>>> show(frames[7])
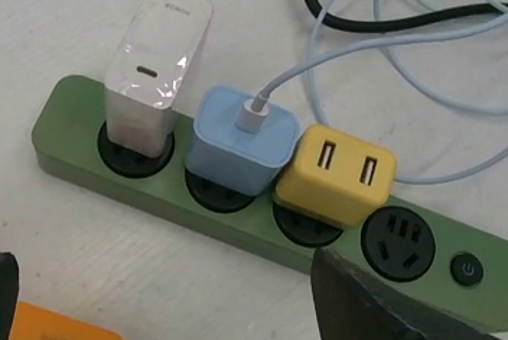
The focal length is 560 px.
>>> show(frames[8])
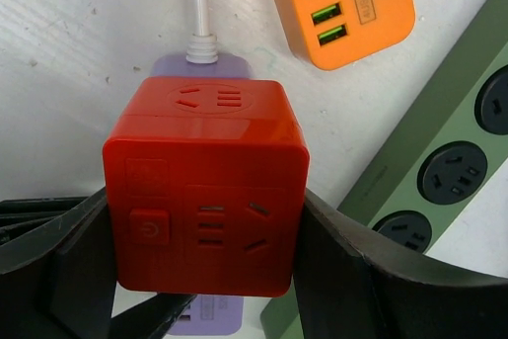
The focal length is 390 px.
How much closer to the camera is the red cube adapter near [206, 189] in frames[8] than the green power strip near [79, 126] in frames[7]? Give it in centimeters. 15.8 centimeters
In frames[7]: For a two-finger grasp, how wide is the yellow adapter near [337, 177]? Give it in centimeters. 4.1 centimeters
